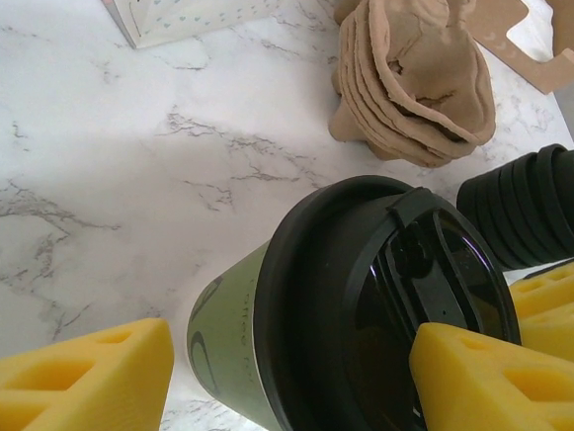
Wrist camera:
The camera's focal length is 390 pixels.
Q1. Which of the spot at pixel x=201, y=12 and the spot at pixel x=392, y=353 is the camera farther from?
A1. spot at pixel x=201, y=12

Q2. Find the distance between the spot at pixel x=43, y=131 and the camera. (Unit: cm)
A2. 17.7

Q3. Quick one: the spot at pixel x=500, y=181 or the spot at pixel x=408, y=225, which is farther out from the camera?
A3. spot at pixel x=500, y=181

Q4. How far would I have to move to get from the spot at pixel x=322, y=6 to the spot at pixel x=408, y=225 in a straight line? (Unit: cm)
A4. 26.7

Q5. Is the spot at pixel x=322, y=6 further away from the camera than the spot at pixel x=260, y=5? Answer yes or no.
A5. Yes.

Q6. Measure how far the spot at pixel x=260, y=5 and the spot at pixel x=500, y=181 are from each other. (Unit: cm)
A6. 22.3

Q7. What distance separates the spot at pixel x=201, y=12 from the spot at pixel x=392, y=353? (Unit: cm)
A7. 20.1

